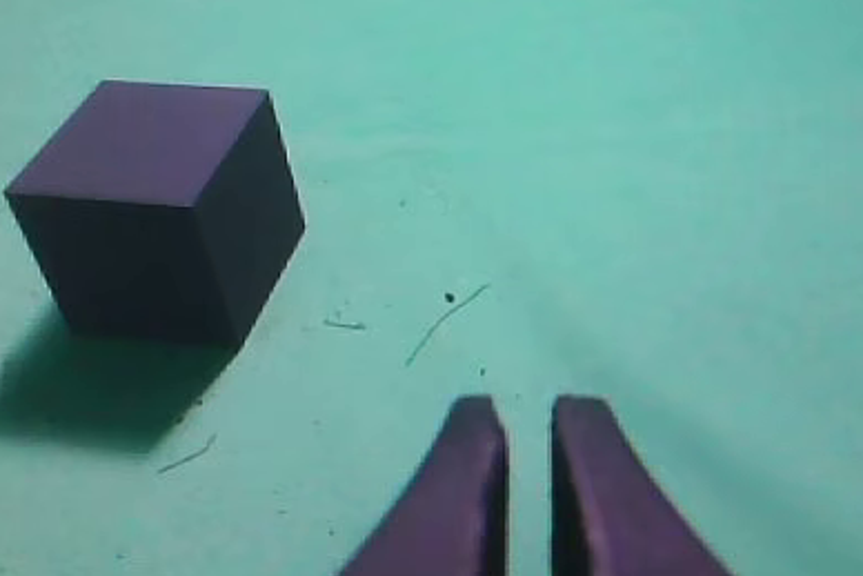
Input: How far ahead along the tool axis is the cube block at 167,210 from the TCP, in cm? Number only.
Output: 16.1
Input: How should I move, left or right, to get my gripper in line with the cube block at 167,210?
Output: left
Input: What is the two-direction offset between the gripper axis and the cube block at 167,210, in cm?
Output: left by 9.0, down by 5.9
